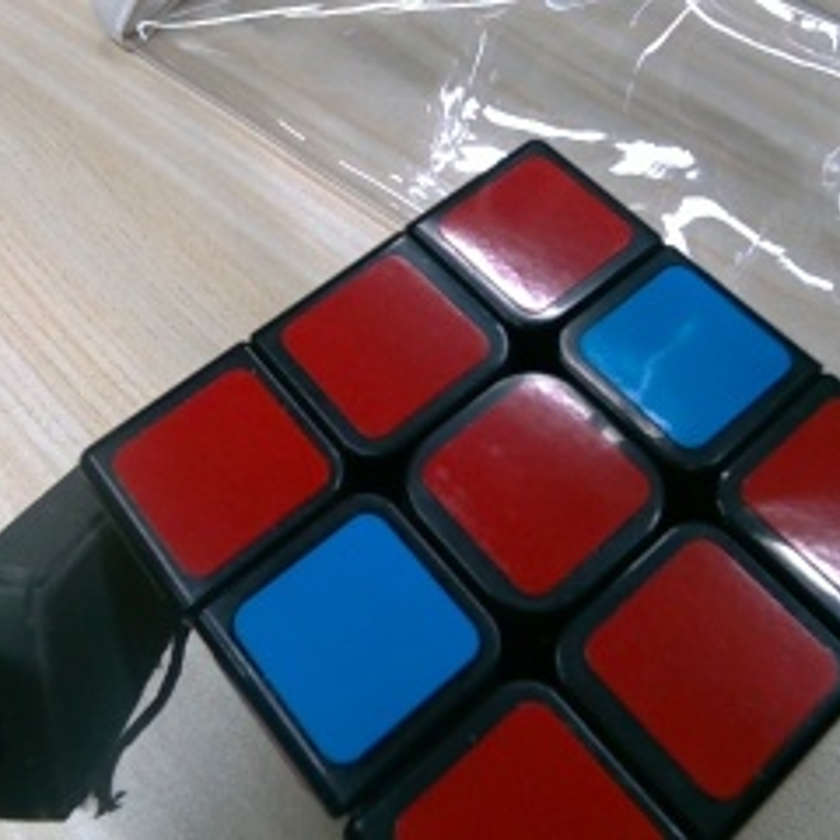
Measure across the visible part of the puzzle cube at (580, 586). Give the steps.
Physical span ≈ 5.0 cm
Endpoints: (280, 315), (786, 772)
Apparent span = √((786 - 280)² + (772 - 315)²) = 682 px
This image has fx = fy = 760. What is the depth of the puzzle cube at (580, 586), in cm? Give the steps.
Distance from the camera = focal length · physical span / apparent span = 760 · 5.0 / 682 = 5.6 cm
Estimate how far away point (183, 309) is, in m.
0.144
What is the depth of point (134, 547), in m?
0.057
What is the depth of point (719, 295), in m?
0.063
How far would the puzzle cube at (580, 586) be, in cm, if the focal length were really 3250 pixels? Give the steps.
Distance from the camera = focal length · physical span / apparent span = 3250 · 5.0 / 682 = 23.8 cm
